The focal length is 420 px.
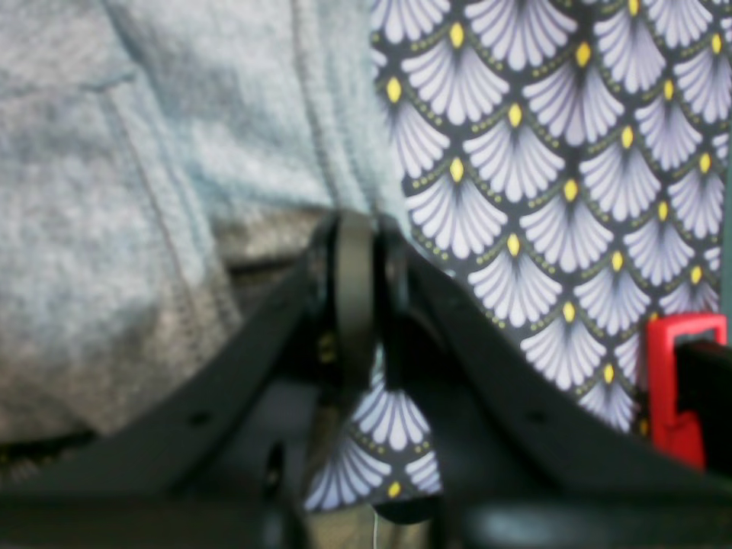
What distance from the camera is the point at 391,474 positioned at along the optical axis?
12.5 centimetres

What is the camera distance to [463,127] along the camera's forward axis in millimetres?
121

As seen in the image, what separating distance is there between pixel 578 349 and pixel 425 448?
0.060 m

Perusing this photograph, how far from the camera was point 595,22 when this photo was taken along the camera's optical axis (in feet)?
0.409

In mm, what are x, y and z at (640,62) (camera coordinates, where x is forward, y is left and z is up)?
(130, -87, 67)

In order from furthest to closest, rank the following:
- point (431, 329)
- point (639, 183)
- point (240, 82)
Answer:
point (639, 183) > point (240, 82) > point (431, 329)

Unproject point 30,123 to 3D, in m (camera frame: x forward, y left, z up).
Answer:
(0.093, 0.075, 0.034)

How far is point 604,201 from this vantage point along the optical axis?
13.2 cm

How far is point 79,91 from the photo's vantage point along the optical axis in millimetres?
95

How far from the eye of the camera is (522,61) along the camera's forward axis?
12.2 cm

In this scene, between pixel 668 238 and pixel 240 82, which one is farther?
pixel 668 238

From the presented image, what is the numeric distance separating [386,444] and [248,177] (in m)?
0.085

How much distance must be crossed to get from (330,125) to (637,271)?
11.2 centimetres

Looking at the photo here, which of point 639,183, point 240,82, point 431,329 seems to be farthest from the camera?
point 639,183

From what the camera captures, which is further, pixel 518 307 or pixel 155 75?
pixel 518 307

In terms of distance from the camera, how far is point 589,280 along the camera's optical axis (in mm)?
135

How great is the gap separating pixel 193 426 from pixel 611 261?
0.436 ft

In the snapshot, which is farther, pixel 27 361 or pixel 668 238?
pixel 668 238

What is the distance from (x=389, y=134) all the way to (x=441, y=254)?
37 millimetres

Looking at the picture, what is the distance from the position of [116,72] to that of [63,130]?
0.058 ft

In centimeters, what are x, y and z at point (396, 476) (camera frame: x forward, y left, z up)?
(12.6, -0.9, -6.1)

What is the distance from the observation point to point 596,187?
131 millimetres

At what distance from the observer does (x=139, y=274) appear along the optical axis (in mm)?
101
